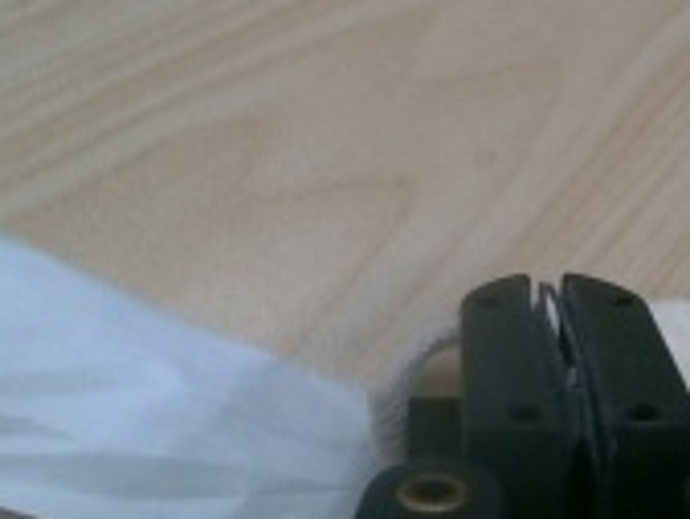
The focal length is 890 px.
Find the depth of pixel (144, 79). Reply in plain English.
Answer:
131 millimetres.
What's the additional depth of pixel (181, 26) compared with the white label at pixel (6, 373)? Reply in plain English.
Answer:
I'd say 35 millimetres.
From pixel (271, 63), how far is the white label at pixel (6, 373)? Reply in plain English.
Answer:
Around 61 millimetres, point to point.
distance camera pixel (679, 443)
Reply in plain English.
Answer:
Its depth is about 70 millimetres.
